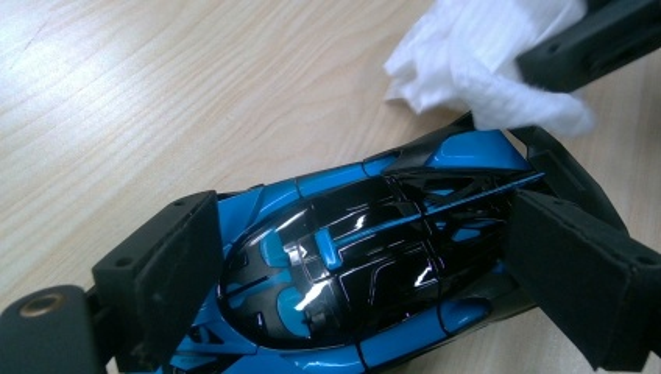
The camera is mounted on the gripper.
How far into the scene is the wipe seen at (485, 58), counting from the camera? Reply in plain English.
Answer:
In camera coordinates, the wipe seen at (485, 58) has a depth of 119 mm.
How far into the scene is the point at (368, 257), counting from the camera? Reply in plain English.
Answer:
In camera coordinates, the point at (368, 257) has a depth of 90 mm.
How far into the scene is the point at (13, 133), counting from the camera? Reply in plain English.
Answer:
In camera coordinates, the point at (13, 133) has a depth of 149 mm.
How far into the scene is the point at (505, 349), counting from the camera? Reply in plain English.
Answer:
In camera coordinates, the point at (505, 349) has a depth of 111 mm.
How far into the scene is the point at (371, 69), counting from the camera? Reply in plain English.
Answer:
In camera coordinates, the point at (371, 69) has a depth of 182 mm.
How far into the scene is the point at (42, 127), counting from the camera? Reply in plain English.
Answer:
In camera coordinates, the point at (42, 127) has a depth of 152 mm.
